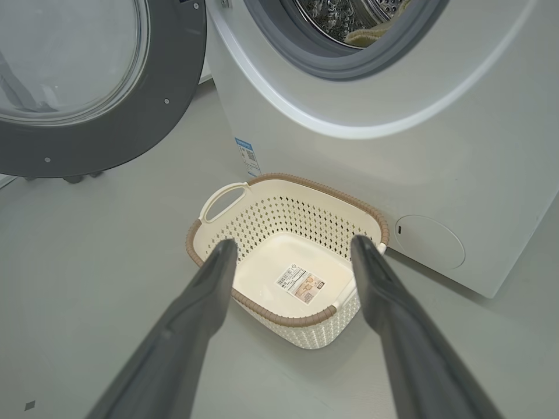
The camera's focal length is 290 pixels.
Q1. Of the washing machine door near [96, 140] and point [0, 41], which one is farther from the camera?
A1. Looks like the washing machine door near [96, 140].

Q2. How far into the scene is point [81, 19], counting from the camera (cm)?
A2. Somewhere near 36.2 cm.

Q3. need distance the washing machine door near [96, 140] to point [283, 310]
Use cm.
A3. Looks like 40.1 cm.

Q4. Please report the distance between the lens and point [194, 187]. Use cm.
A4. Maybe 81.9 cm.

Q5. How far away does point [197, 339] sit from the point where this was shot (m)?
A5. Close to 0.074 m.

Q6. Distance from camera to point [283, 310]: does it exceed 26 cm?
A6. Yes

